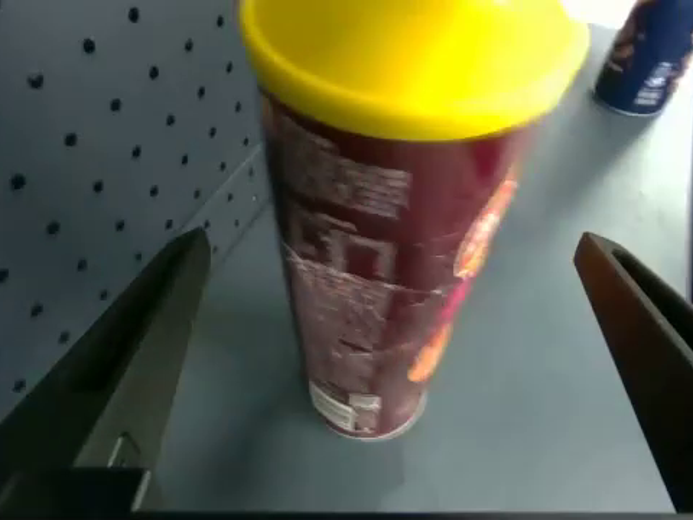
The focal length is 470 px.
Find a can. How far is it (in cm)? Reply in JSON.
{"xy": [667, 26], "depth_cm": 35.3}
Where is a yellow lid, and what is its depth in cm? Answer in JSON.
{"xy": [400, 70], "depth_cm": 8.3}
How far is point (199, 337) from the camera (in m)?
0.276
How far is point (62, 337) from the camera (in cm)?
21.7
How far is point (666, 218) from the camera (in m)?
0.329
